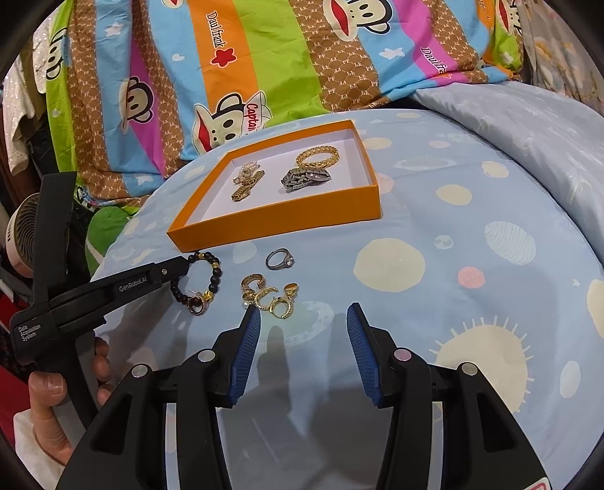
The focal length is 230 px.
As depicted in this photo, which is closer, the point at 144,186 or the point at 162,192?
the point at 162,192

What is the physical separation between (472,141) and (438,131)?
59mm

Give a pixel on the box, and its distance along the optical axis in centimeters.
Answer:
(287,222), 19.1 centimeters

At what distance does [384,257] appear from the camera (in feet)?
0.505

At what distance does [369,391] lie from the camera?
0.071 metres

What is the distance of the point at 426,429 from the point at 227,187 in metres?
0.337

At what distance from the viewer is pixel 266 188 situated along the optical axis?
0.901 ft

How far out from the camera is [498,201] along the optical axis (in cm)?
15.4

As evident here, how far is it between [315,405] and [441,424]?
0.067 metres

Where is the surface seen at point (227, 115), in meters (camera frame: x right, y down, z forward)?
(-0.189, -0.342, 0.483)

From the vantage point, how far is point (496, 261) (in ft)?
0.396

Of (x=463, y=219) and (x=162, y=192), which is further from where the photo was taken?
(x=162, y=192)

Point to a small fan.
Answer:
[23,234]

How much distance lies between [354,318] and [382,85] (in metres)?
0.530

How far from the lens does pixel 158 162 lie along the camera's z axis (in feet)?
1.870

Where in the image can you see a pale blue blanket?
[529,124]

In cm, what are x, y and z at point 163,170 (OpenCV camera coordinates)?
(-41.7, -24.9, 57.4)

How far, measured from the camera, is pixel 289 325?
141 millimetres

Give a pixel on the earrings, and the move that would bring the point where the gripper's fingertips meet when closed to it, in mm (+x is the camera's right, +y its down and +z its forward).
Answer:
(270, 296), offset (-24, -7, 30)

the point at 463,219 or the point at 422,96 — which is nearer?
the point at 463,219

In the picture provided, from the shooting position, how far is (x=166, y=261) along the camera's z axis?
18.4cm
